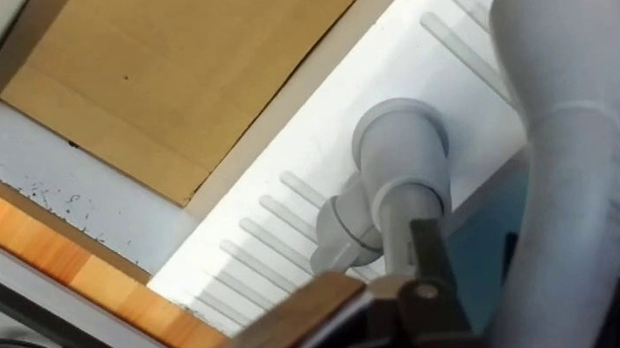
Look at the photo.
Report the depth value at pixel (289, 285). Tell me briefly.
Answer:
Roughly 388 millimeters from the viewpoint.
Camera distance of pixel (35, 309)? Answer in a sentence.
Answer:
Its depth is about 376 millimeters.
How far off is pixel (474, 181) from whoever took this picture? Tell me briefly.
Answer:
Close to 352 millimeters.
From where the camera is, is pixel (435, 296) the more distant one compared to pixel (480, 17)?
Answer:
no
